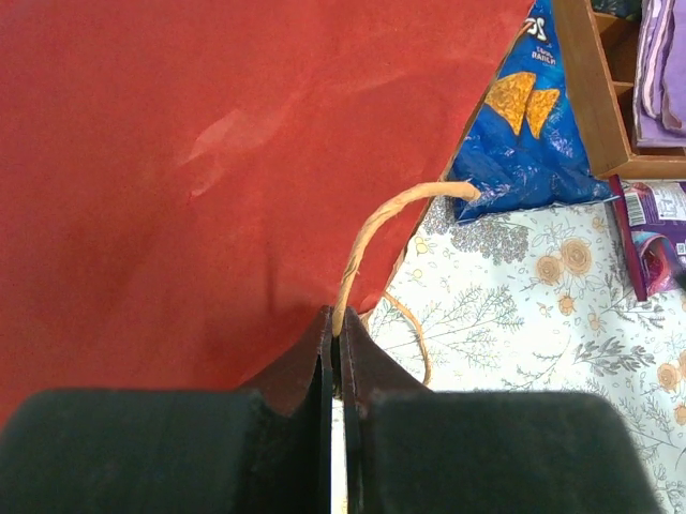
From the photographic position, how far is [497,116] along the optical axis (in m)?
0.387

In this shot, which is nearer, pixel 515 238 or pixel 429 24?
pixel 429 24

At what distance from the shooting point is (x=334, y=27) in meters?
0.188

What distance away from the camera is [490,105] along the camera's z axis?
1.283 feet

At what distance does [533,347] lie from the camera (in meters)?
0.389

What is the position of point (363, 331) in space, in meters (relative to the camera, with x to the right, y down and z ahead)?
(0.005, 0.019, 0.119)

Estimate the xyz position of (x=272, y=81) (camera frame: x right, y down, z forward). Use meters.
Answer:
(-0.032, -0.080, 0.183)

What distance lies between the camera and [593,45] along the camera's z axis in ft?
1.451

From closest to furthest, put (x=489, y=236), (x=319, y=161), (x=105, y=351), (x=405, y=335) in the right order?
1. (x=105, y=351)
2. (x=319, y=161)
3. (x=405, y=335)
4. (x=489, y=236)

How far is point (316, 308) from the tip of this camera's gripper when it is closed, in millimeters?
16

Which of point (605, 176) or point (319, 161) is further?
point (605, 176)

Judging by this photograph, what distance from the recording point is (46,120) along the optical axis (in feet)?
0.549

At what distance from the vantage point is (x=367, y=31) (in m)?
0.190

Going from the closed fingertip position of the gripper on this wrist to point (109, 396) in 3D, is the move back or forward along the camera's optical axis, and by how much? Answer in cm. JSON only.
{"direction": "back", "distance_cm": 11.5}

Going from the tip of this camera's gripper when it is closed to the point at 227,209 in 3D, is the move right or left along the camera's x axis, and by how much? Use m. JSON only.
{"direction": "left", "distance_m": 0.044}

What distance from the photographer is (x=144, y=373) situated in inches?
6.08

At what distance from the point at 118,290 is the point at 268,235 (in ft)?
0.201

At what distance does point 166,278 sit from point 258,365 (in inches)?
1.95

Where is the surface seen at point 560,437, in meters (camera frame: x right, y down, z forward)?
(0.017, 0.014, 0.032)

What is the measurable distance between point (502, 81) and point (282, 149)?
317 mm

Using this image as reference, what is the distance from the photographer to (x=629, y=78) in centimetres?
45.6

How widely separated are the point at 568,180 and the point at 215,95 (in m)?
0.355

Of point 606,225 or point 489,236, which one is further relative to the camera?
point 606,225

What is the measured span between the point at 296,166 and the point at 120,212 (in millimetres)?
73

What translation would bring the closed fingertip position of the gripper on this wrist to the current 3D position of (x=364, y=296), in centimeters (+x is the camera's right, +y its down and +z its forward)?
(1.1, -0.6, 1.8)

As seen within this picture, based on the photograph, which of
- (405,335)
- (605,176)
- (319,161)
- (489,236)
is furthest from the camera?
(605,176)

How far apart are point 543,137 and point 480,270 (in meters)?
0.158
